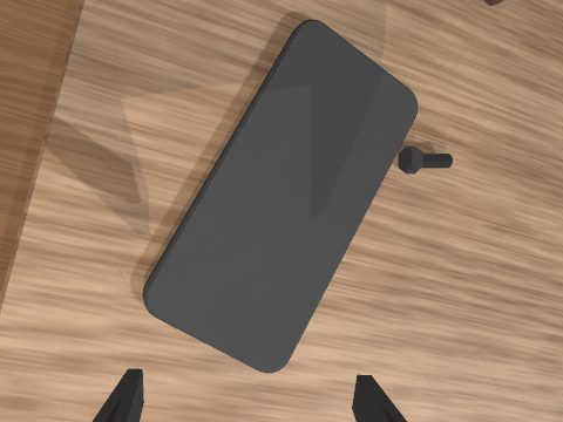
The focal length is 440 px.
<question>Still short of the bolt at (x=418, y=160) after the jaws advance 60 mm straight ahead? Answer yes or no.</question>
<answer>Yes.</answer>
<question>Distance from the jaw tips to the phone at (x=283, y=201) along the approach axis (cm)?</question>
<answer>8.5 cm.</answer>
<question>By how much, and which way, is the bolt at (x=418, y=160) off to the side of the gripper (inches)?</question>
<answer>Right: 3.4 in.</answer>
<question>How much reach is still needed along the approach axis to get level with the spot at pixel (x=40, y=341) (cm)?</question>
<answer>4.7 cm.</answer>
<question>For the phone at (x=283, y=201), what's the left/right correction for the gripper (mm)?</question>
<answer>Right: 19 mm.</answer>
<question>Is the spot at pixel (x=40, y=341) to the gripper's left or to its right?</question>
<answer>Left.</answer>
